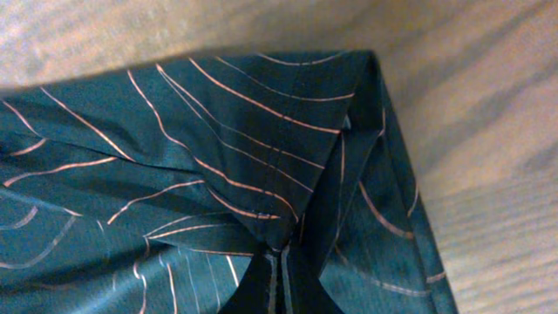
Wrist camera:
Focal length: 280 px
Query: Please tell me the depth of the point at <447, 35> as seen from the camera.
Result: Close to 95 millimeters.
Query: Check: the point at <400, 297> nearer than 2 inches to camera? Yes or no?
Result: no
